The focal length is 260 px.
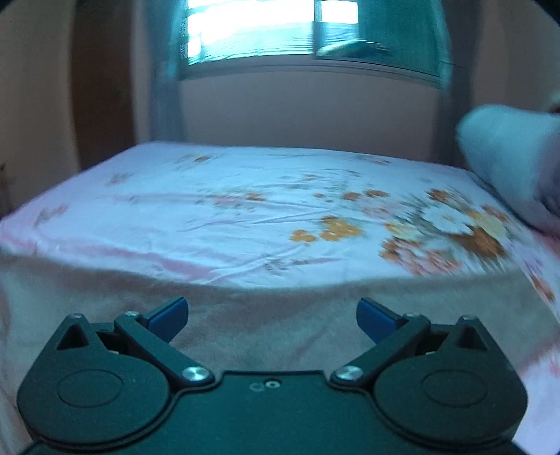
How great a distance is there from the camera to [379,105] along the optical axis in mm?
1219

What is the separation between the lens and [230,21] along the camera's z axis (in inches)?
48.29

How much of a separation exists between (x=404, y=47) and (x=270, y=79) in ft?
2.95

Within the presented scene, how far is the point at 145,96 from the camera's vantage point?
55.35 inches

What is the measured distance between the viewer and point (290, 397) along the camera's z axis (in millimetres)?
50

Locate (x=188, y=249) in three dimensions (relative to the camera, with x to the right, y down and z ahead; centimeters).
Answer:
(-12.2, 1.3, 35.0)

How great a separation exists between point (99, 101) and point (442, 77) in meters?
2.36

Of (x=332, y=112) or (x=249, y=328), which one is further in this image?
(x=332, y=112)

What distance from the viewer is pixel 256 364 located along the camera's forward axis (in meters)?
0.20

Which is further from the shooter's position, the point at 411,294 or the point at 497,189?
the point at 497,189

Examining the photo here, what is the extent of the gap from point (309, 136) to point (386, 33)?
922 millimetres

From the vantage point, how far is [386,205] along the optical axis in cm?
48.6

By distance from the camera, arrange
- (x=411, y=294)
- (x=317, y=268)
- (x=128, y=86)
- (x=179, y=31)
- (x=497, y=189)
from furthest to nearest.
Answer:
(x=128, y=86), (x=179, y=31), (x=497, y=189), (x=317, y=268), (x=411, y=294)

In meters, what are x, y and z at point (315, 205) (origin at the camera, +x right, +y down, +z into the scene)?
(0.072, -0.064, 0.478)

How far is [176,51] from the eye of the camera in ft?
3.95

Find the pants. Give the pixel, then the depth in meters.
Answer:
(280, 314), 0.249 meters

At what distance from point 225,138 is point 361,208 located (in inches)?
48.66

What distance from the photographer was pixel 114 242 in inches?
14.38
